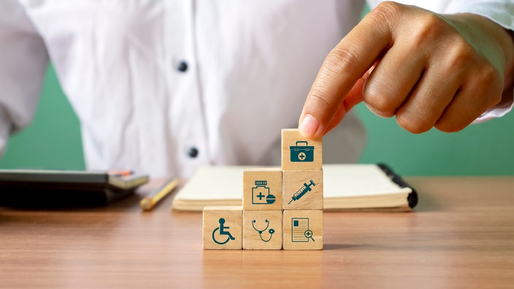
- How wide do my fingers need to spread to hold the stack of wooden blocks? Use a full sentence.
- The stack of wooden blocks has a width of 6.4cm.
- Not the length, the width: how wide is the wooden block seen at 223,226? Use a full sentence.
- The estimated width of the wooden block seen at 223,226 is 2.6cm.
- Looking at the pencil, how wide is it? Use a full sentence.
- From the image, the width of the pencil is estimated at 0.8cm.
